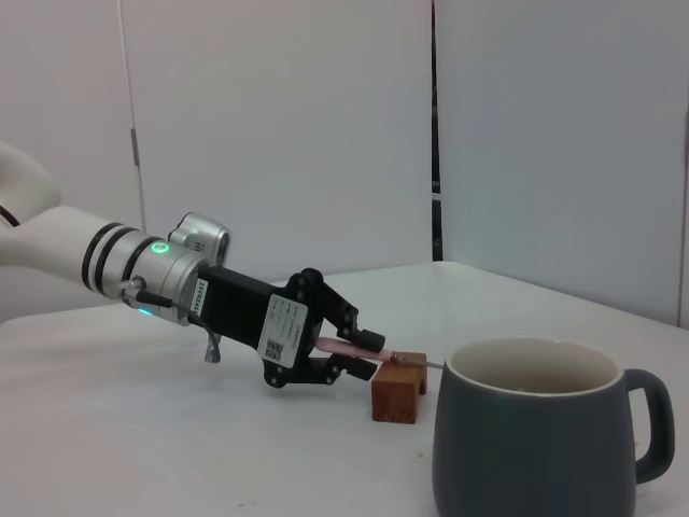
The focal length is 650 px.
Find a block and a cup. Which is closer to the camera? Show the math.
Block: pixel (398, 385), depth: about 43.6 cm
Cup: pixel (534, 442), depth: about 27.0 cm
Compare the depths: 27.0 < 43.6
Answer: cup
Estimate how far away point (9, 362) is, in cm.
59.6
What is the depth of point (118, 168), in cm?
78.6
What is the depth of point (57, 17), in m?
0.731
